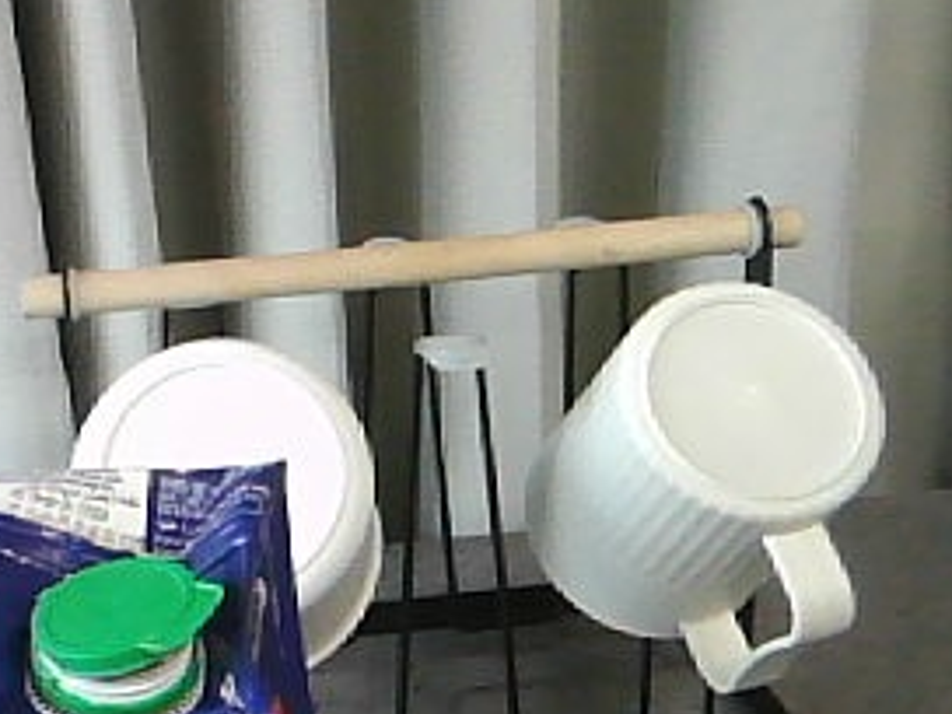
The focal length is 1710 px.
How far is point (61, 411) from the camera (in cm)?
68.0
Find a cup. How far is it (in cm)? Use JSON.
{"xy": [687, 484], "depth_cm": 46.3}
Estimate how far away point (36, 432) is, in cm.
68.6
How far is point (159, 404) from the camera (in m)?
0.479
